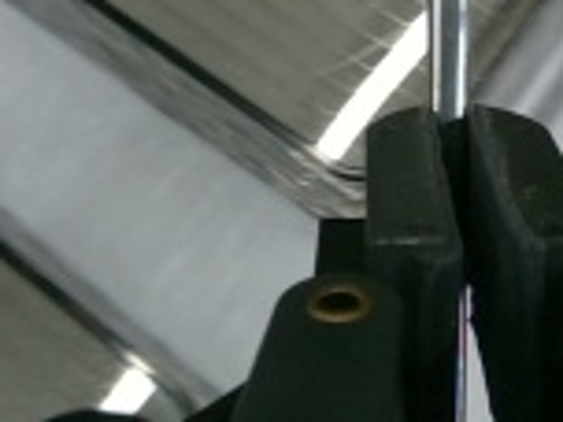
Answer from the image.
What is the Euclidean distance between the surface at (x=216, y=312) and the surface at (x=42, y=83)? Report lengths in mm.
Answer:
99
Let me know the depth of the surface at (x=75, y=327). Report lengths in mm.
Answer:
253
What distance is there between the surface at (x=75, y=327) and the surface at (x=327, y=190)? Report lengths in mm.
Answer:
96
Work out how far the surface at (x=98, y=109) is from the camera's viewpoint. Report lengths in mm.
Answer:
273
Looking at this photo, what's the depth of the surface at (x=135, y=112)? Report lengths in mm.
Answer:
272
